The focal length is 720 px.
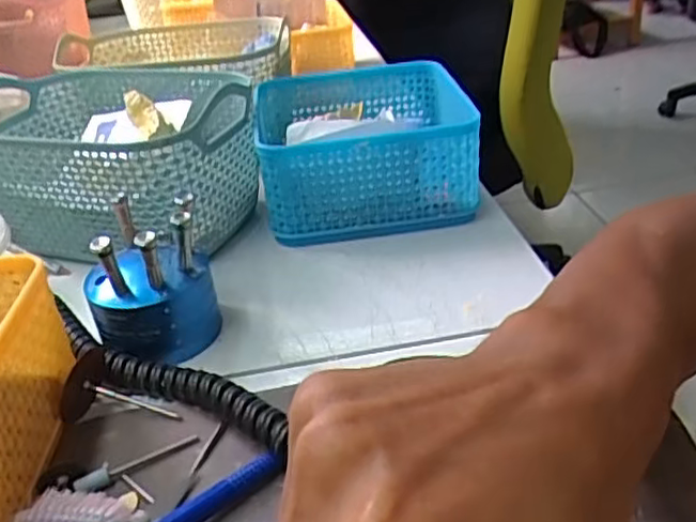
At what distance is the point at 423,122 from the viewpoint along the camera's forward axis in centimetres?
51.6

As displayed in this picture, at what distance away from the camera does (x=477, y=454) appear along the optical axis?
15.8 cm

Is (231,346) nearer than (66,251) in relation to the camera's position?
Yes

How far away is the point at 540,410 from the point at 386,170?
24.7cm

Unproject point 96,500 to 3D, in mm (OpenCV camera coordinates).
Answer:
(-86, 82, 244)

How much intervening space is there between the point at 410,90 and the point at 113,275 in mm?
275

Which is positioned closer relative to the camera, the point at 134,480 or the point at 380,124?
the point at 134,480

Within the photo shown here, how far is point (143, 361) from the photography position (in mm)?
323

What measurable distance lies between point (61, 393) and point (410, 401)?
19.3 centimetres

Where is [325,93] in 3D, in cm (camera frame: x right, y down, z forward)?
(-1.6, -12.0, 51.5)

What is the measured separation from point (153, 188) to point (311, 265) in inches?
3.85

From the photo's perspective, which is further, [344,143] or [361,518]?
[344,143]

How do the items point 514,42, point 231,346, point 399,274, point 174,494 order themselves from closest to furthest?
point 174,494 → point 231,346 → point 399,274 → point 514,42

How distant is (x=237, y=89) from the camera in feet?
1.325

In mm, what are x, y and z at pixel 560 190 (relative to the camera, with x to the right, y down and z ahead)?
(404, -133, 1359)

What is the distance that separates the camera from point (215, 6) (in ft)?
2.278

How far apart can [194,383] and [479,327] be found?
13.5 centimetres

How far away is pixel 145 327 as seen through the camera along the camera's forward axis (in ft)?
1.070

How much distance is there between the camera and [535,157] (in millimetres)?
1297

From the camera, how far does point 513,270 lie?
15.03 inches

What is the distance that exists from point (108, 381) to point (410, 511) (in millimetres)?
221

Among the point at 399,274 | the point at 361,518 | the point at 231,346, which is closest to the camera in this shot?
the point at 361,518

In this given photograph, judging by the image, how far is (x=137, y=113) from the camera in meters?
0.445
